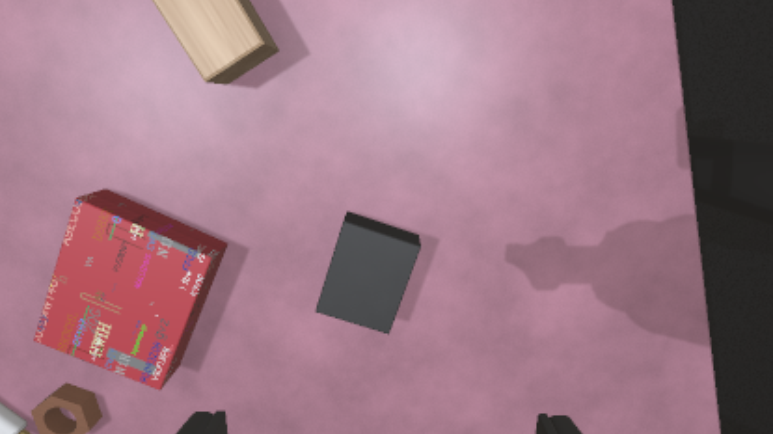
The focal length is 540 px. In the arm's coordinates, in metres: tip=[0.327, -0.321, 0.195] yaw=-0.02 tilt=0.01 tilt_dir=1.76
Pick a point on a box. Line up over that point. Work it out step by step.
Box: at (367, 272)
Spot straight below the gripper: (386, 214)
Error right in the image ≈ -0.012 m
Error up in the image ≈ -0.033 m
Image right, in the arm's axes = (cos(yaw), sin(yaw)) = (cos(-0.02), sin(-0.02)) = (1.000, -0.020)
Image up, in the arm's axes = (-sin(yaw), cos(yaw)) = (0.020, 1.000)
Move = error right × image right + error up × image up = -0.012 × (1.000, -0.020) + (-0.033) × (0.020, 1.000) = (-0.013, -0.033) m
Goal = tip + move = (0.327, -0.321) + (-0.013, -0.033) = (0.314, -0.354) m
Length of the move = √((-0.013)² + (-0.033)²) = 0.035 m
Lined up before moving (within 0.02 m)? 0.035 ≥ 0.02, so no
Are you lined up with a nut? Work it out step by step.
Nut: at (62, 423)
Spot straight below the gripper: (386, 214)
Error right in the image ≈ -0.253 m
Error up in the image ≈ -0.170 m
Image right, in the arm's axes = (cos(yaw), sin(yaw)) = (cos(-0.02), sin(-0.02)) = (1.000, -0.020)
Image up, in the arm's axes = (-sin(yaw), cos(yaw)) = (0.020, 1.000)
Move = error right × image right + error up × image up = -0.253 × (1.000, -0.020) + (-0.170) × (0.020, 1.000) = (-0.256, -0.165) m
Goal = tip + move = (0.327, -0.321) + (-0.256, -0.165) = (0.071, -0.486) m
Length of the move = √((-0.256)² + (-0.165)²) = 0.305 m
Lined up (within 0.02 m)? 0.305 ≥ 0.02, so no
